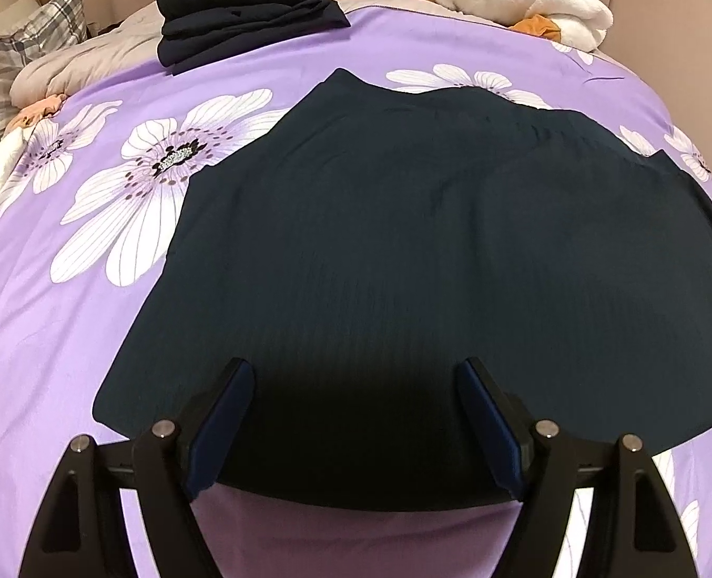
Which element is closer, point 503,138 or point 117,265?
point 117,265

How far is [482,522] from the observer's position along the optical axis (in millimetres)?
98

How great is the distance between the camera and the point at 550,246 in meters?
0.14

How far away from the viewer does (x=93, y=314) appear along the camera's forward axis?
0.486ft

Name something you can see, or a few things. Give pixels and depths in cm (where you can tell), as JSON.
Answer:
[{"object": "large dark navy garment", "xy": [411, 262], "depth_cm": 14.0}, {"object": "beige quilt", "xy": [95, 61]}, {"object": "purple flowered bedsheet", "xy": [43, 334]}]

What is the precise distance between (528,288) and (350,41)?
48.3cm

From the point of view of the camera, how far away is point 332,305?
13.2 centimetres

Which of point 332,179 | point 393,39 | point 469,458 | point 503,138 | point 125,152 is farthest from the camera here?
point 393,39

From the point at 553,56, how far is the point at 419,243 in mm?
623

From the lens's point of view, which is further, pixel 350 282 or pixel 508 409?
pixel 350 282

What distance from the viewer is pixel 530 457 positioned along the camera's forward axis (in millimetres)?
62

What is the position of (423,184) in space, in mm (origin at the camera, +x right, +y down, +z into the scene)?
(36, -56, 164)

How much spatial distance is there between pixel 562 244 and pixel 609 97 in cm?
60.4

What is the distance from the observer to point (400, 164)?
6.85 inches

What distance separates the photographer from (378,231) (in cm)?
14.8

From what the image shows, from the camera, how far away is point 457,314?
0.419 feet

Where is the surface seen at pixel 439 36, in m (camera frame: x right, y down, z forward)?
(0.140, -0.424, 0.408)

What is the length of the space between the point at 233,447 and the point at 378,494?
0.06m
